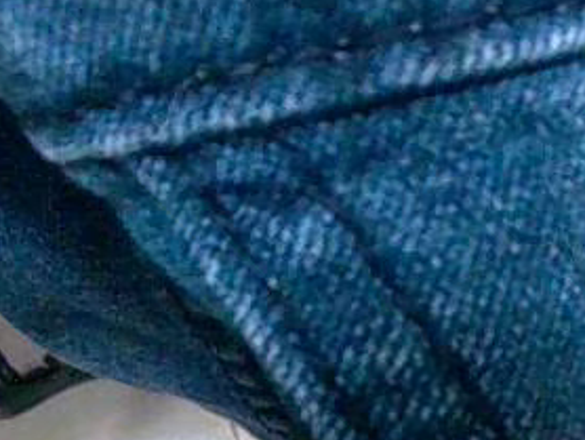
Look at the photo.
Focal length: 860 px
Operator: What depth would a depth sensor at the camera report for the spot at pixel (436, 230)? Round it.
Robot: 6 centimetres.
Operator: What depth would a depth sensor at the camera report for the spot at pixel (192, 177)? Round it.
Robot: 6 centimetres.
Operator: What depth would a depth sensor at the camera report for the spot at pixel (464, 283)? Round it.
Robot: 6 centimetres.
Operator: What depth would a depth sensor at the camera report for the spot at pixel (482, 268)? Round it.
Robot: 6 centimetres.
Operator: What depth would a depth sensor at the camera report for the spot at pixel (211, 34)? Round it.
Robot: 6 centimetres.
